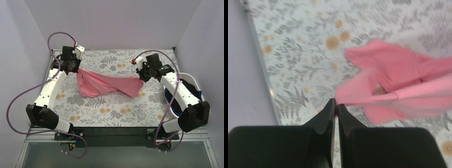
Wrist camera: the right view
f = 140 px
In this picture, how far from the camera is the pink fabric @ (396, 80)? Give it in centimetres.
approximately 31 cm

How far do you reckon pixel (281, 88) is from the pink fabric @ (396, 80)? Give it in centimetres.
approximately 35 cm

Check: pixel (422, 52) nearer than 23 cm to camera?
no

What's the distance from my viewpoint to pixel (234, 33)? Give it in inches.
approximately 17 in

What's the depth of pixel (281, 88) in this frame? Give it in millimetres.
approximately 454 mm

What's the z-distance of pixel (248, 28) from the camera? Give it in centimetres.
approximately 48 cm

